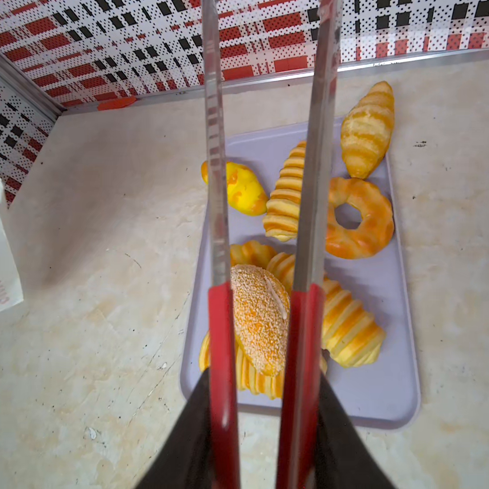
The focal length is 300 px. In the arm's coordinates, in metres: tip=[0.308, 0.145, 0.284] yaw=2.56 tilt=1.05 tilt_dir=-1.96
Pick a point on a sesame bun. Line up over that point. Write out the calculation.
Sesame bun: pixel (262, 303)
Spot straight below the gripper: (257, 389)
Error right in the image ≈ -0.052 m
Error up in the image ≈ 0.081 m
Image right, in the arm's axes = (cos(yaw), sin(yaw)) = (cos(2.56), sin(2.56)) = (-0.836, 0.549)
Image up, in the arm's axes = (-sin(yaw), cos(yaw)) = (-0.549, -0.836)
Move = error right · image right + error up · image up = -0.052 · (-0.836, 0.549) + 0.081 · (-0.549, -0.836) = (-0.001, -0.096) m
New position = tip + move = (0.308, 0.145) + (-0.001, -0.096) = (0.307, 0.049) m
Distance to move = √((-0.001)² + (-0.096)²) = 0.096 m
Lined up to begin with (within 0.02 m)? 0.096 ≥ 0.02, so no
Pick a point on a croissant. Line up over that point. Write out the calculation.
Croissant: pixel (369, 121)
Spot straight below the gripper: (257, 389)
Error right in the image ≈ 0.087 m
Error up in the image ≈ 0.295 m
Image right, in the arm's axes = (cos(yaw), sin(yaw)) = (cos(2.56), sin(2.56)) = (-0.836, 0.549)
Image up, in the arm's axes = (-sin(yaw), cos(yaw)) = (-0.549, -0.836)
Move = error right · image right + error up · image up = 0.087 · (-0.836, 0.549) + 0.295 · (-0.549, -0.836) = (-0.235, -0.199) m
New position = tip + move = (0.308, 0.145) + (-0.235, -0.199) = (0.073, -0.054) m
Distance to move = √((-0.235)² + (-0.199)²) = 0.308 m
Lined up to begin with (within 0.02 m)? 0.308 ≥ 0.02, so no
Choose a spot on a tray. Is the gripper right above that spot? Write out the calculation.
Tray: pixel (378, 394)
Spot straight below the gripper: (257, 389)
Error right in the image ≈ 0.041 m
Error up in the image ≈ 0.012 m
Image right, in the arm's axes = (cos(yaw), sin(yaw)) = (cos(2.56), sin(2.56)) = (-0.836, 0.549)
Image up, in the arm's axes = (-sin(yaw), cos(yaw)) = (-0.549, -0.836)
Move = error right · image right + error up · image up = 0.041 · (-0.836, 0.549) + 0.012 · (-0.549, -0.836) = (-0.041, 0.012) m
New position = tip + move = (0.308, 0.145) + (-0.041, 0.012) = (0.267, 0.157) m
Distance to move = √((-0.041)² + 0.012²) = 0.043 m
Lined up (within 0.02 m)? 0.043 ≥ 0.02, so no
